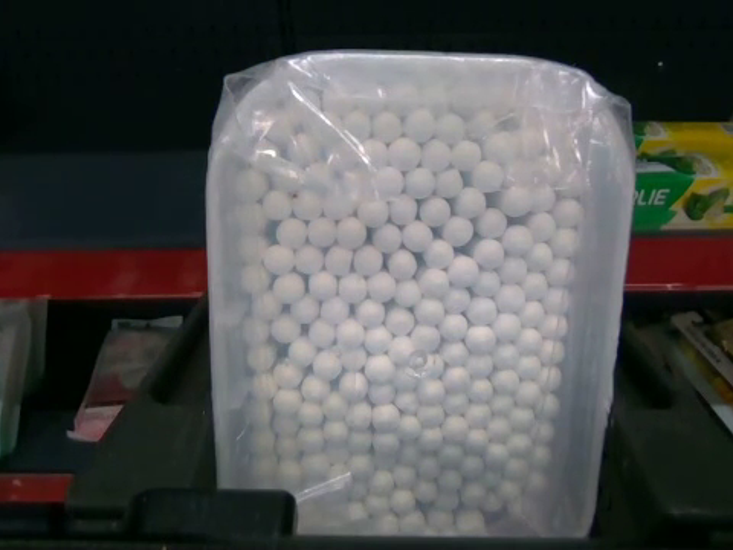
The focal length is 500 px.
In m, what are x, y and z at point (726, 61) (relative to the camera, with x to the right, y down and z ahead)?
(0.415, -0.247, 0.593)

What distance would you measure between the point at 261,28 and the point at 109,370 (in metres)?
0.544

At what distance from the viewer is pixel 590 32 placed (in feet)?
1.883

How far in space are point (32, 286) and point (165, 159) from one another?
0.539ft

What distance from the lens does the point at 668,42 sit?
58.1 cm

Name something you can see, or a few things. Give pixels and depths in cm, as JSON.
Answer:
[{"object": "shelf", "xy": [48, 199], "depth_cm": 41.7}]

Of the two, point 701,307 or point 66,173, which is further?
point 701,307

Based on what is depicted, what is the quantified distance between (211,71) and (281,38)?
9.3 cm

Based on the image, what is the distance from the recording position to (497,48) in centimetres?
58.2

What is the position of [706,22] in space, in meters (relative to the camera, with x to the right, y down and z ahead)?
(0.378, -0.282, 0.570)

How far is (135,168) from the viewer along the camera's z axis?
0.456 metres

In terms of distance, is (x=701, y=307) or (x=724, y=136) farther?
(x=701, y=307)

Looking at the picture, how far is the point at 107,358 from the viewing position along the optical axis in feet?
2.541

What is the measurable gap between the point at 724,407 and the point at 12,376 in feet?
3.317

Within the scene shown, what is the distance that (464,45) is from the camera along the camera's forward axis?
580mm

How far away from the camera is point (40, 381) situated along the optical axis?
771 mm

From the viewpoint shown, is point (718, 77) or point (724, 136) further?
point (718, 77)

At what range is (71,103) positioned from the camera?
0.607 metres
